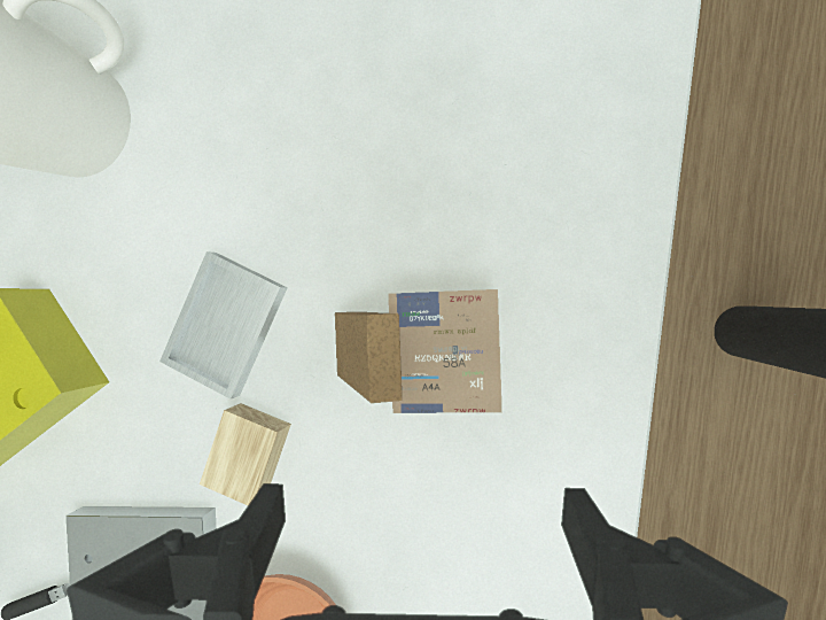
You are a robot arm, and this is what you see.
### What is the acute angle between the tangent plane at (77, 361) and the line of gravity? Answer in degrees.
0

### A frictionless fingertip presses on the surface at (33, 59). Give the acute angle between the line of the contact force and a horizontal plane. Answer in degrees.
3

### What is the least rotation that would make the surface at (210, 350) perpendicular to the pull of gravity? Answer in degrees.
0

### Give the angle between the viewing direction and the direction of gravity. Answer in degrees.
9

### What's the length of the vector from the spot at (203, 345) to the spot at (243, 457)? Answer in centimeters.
8

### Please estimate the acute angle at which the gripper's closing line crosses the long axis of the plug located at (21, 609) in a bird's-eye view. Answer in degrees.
23

